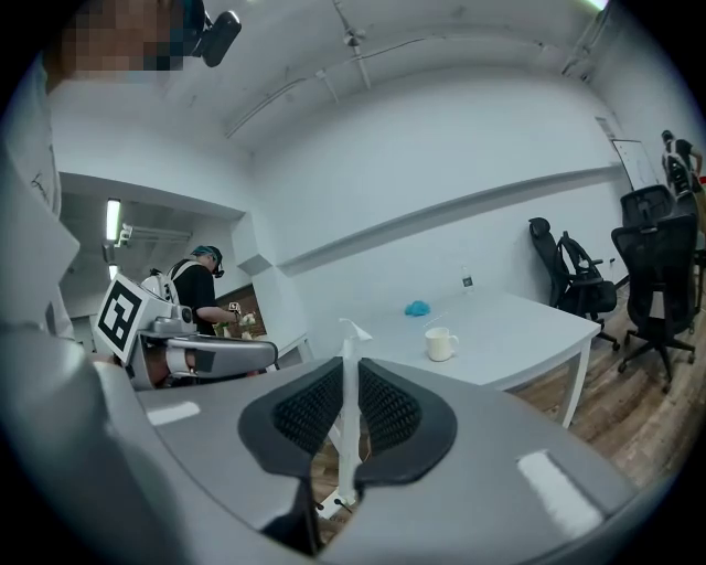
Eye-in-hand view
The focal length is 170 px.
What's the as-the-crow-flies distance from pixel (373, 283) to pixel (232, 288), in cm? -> 196.7 cm
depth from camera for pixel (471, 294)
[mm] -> 1043 mm
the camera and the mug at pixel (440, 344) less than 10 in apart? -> no
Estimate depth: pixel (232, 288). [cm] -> 205.4 cm
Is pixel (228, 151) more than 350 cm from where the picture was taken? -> no
